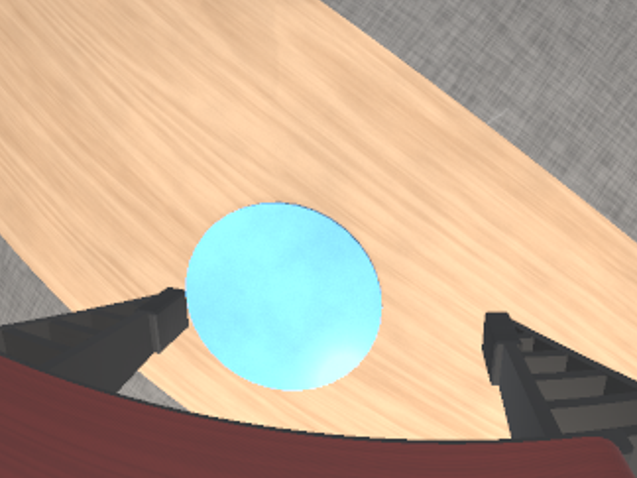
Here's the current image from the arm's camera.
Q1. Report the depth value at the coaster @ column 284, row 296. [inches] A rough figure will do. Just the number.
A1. 9

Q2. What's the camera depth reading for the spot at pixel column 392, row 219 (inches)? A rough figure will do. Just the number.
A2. 8

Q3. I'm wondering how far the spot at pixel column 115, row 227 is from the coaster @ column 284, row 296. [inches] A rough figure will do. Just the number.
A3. 4

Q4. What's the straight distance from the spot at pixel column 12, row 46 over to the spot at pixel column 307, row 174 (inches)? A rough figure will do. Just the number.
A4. 7

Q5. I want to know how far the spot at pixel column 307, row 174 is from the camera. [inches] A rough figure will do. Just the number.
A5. 8

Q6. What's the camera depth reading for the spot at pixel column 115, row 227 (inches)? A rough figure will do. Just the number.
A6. 9

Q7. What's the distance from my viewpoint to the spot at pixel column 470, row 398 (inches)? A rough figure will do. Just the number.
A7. 9

